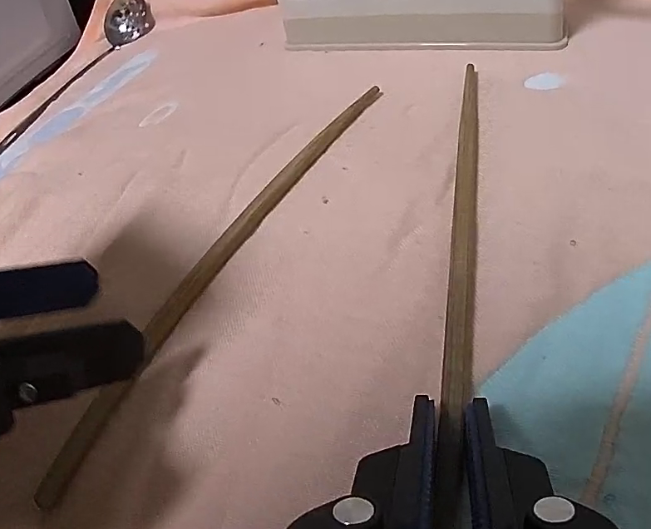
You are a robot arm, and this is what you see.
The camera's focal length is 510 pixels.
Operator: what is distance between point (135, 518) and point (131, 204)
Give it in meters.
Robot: 0.158
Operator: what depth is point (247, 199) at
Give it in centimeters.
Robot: 21.7
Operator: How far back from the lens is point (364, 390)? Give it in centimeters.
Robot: 13.9
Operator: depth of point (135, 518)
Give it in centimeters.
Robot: 12.8
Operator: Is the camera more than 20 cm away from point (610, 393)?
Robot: nope
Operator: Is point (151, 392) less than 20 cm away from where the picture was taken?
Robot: yep
